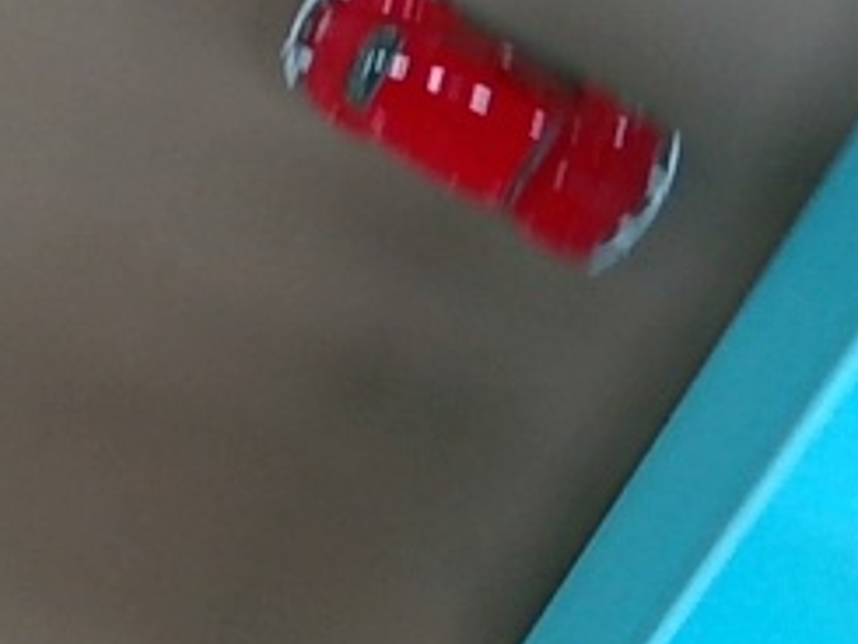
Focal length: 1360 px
- Length of the car near 383,50 (longest side)? Reply in plain English.
- At full length, the car near 383,50 measures close to 12.0 cm.
- I'm wondering whether the car near 383,50 is less wide than 10 cm.
- Yes
